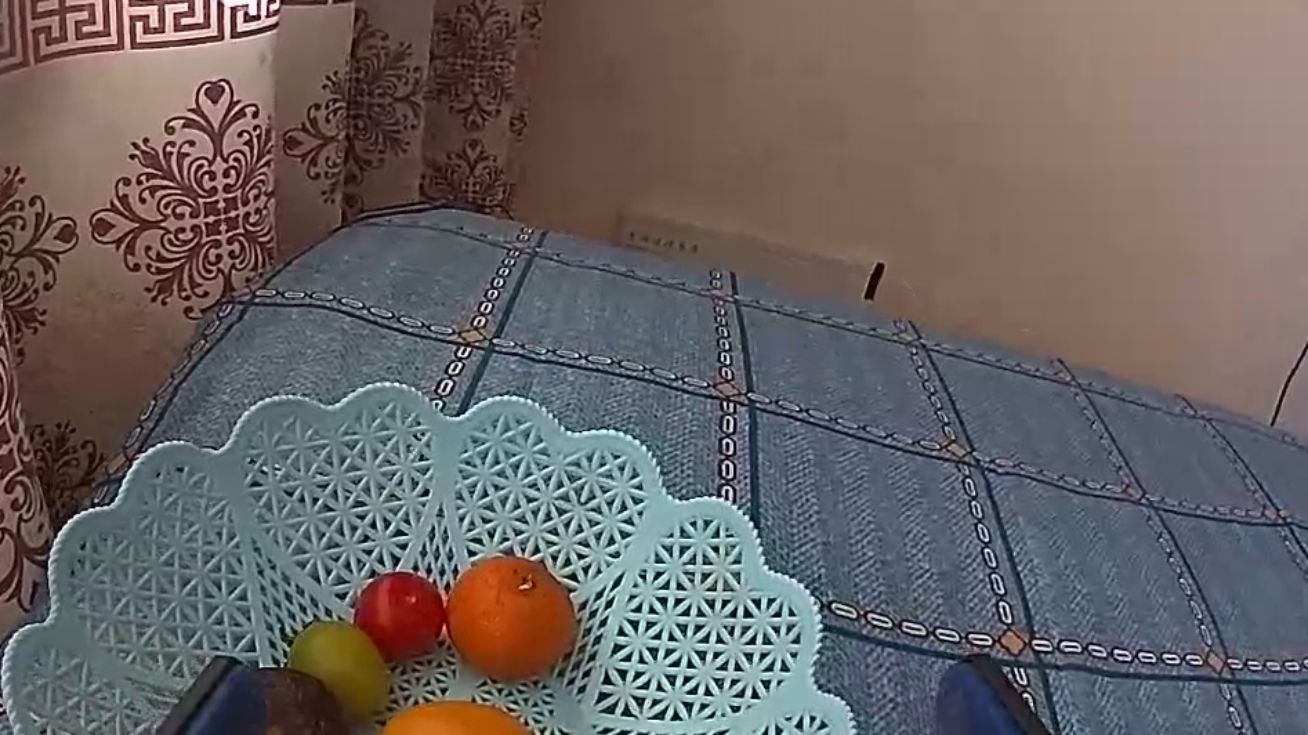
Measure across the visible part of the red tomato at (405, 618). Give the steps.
Physical size ≈ 2.7 cm
Edges: (373, 580), (431, 647)
Size in pixels = √((431 − 373)² + (647 − 580)²) = 89 px
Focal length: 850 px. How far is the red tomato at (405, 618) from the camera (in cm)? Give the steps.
Distance from the camera = focal length × physical size / size in pixels = 850 × 2.7 / 89 = 25.8 cm
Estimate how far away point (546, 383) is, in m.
0.394
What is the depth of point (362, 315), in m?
0.412
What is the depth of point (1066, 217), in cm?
120.3
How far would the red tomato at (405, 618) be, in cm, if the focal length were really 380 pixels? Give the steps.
Distance from the camera = focal length × physical size / size in pixels = 380 × 2.7 / 89 = 11.5 cm
